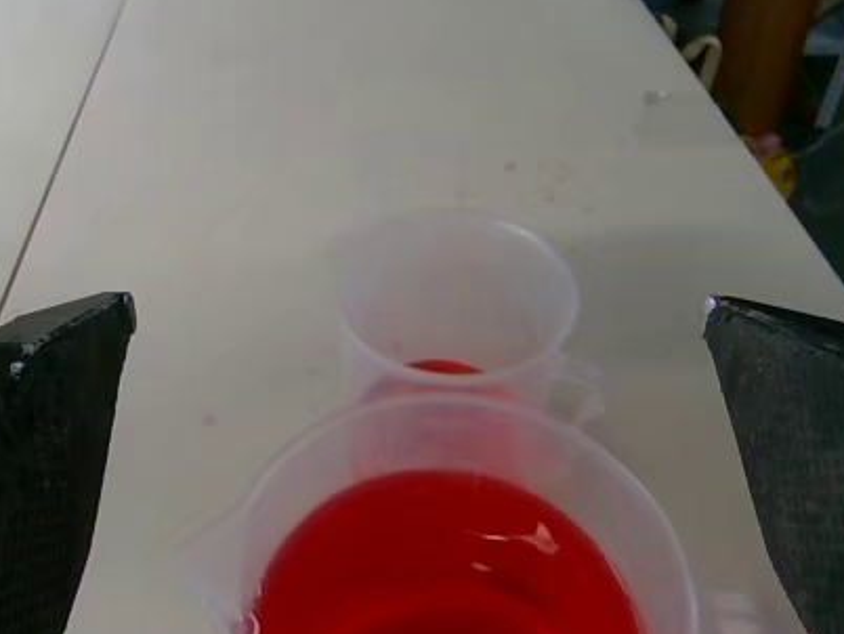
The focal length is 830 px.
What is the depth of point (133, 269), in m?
0.40
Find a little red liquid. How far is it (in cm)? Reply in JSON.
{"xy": [441, 620], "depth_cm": 22.0}
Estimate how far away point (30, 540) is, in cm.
7.0
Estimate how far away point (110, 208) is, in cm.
44.3
